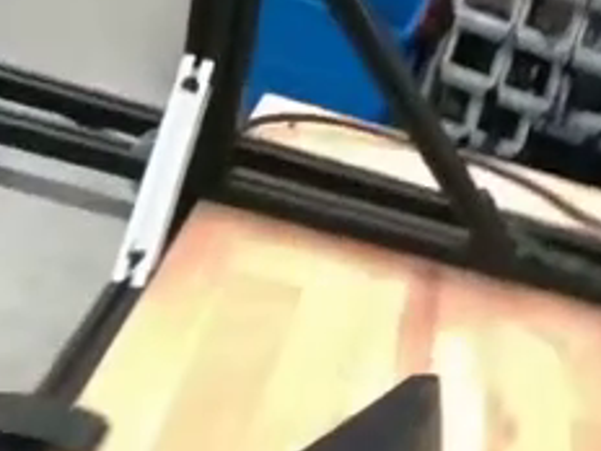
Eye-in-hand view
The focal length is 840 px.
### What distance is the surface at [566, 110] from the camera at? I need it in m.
2.163 metres

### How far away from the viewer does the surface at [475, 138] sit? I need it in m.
2.215 metres

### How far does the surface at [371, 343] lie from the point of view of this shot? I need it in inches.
21.2 inches

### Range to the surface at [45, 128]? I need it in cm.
64.4 centimetres

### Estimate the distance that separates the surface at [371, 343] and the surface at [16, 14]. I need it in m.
2.264 metres

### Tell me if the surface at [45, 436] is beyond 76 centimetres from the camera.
no

